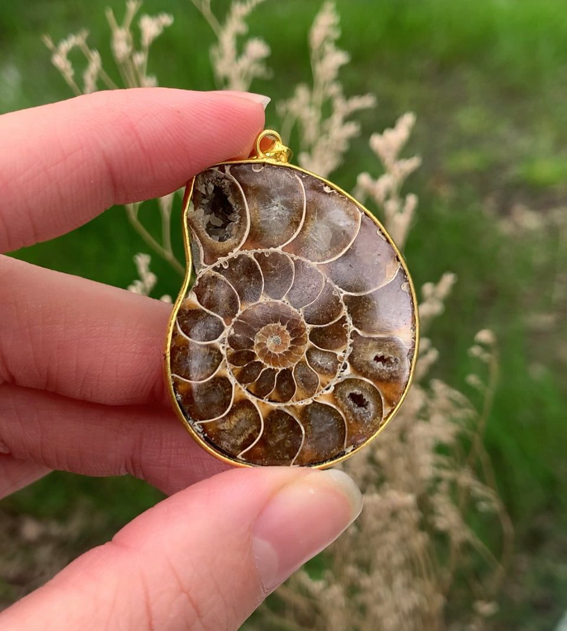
The gold plated setting measures 3.0 centimetres across.
